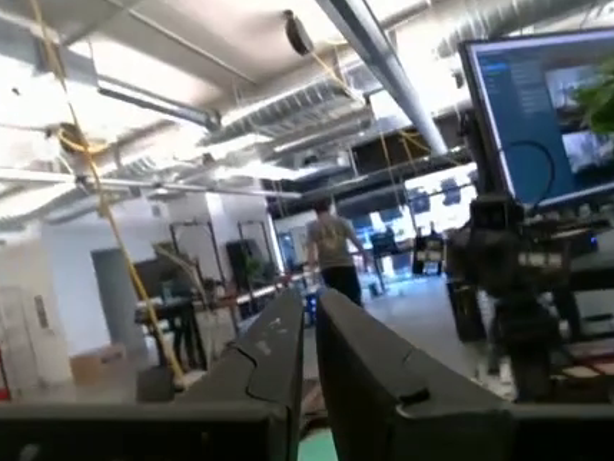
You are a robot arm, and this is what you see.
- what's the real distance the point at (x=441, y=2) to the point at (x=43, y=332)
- 554 cm
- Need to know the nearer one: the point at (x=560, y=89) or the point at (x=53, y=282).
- The point at (x=560, y=89)
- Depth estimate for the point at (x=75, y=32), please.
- 302 cm
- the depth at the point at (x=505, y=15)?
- 388 cm
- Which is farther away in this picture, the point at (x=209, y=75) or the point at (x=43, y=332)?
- The point at (x=43, y=332)
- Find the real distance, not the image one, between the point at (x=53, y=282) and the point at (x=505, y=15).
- 556 cm
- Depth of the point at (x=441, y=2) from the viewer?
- 391 cm
